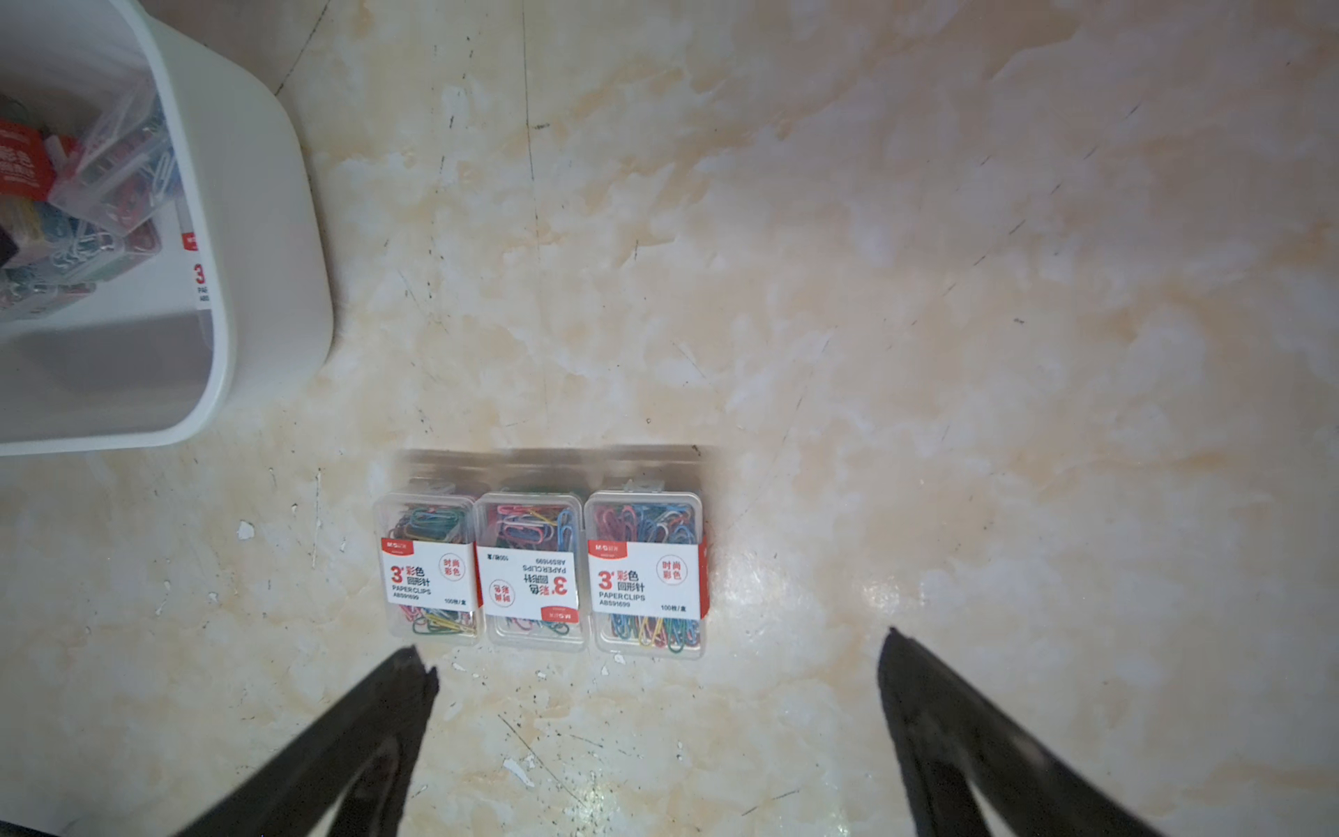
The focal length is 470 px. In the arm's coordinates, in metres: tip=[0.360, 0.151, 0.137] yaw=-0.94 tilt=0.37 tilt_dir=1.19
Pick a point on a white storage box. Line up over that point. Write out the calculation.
White storage box: at (118, 373)
Spot straight below the gripper: (711, 480)
Error right in the image ≈ -0.340 m
Error up in the image ≈ 0.039 m
Image right, in the arm's axes = (cos(yaw), sin(yaw)) = (cos(-0.94), sin(-0.94)) = (0.590, -0.808)
Image up, in the arm's axes = (-sin(yaw), cos(yaw)) = (0.808, 0.590)
Move = error right · image right + error up · image up = -0.340 · (0.590, -0.808) + 0.039 · (0.808, 0.590) = (-0.169, 0.298) m
Target = tip + move = (0.360, 0.151) + (-0.169, 0.298) = (0.191, 0.449) m
Distance to move = √((-0.169)² + 0.298²) = 0.343 m
Lined up before the move (within 0.02 m)? 0.343 ≥ 0.02, so no
